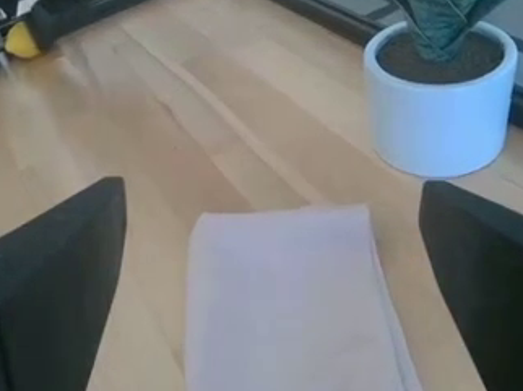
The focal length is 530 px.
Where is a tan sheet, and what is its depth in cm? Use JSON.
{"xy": [291, 292], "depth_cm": 30.0}
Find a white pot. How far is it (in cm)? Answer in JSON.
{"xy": [445, 83], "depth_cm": 33.0}
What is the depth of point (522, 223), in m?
0.087
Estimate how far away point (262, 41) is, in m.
0.560
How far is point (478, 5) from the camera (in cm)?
30.2
